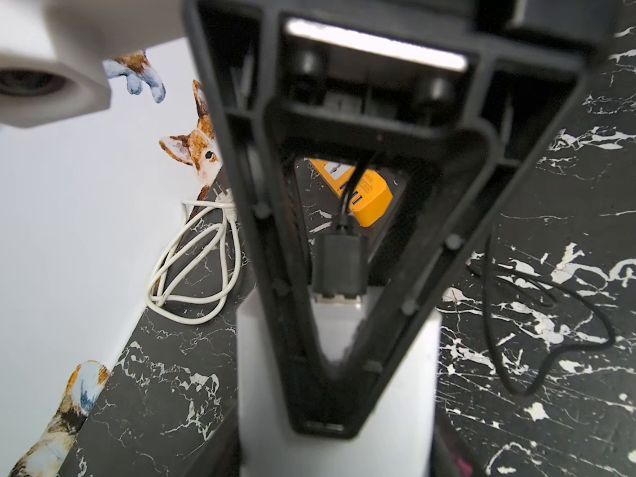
<question>Point (633, 144) or point (217, 171), which one's closer?</question>
<answer>point (633, 144)</answer>
<question>What's the z-distance of point (66, 266) from the camera in m?</question>
<answer>0.441 meters</answer>
<question>What is the distance between the camera and point (621, 184) in m?</question>
<answer>0.243 meters</answer>
<question>Point (53, 158) vs point (28, 54), which is nearer the lens?</question>
<answer>point (28, 54)</answer>
<question>What distance separates point (121, 117) from the camera in m?</question>
<answer>0.489 meters</answer>
